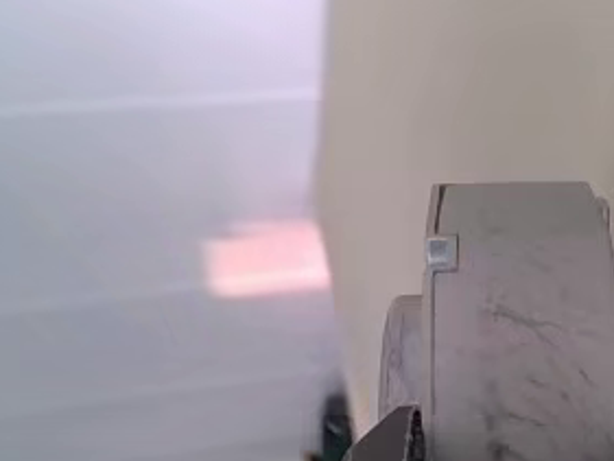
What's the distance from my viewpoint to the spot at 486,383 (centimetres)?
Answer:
About 8.9 centimetres from the camera.
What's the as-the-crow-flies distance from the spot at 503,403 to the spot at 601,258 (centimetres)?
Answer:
~2.2 centimetres
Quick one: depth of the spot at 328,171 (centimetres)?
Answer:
Estimated at 81.4 centimetres.
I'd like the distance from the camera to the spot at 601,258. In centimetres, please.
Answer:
It's 9.7 centimetres away.
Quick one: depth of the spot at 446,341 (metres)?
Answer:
Its depth is about 0.093 metres.
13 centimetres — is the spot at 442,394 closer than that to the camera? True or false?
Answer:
true
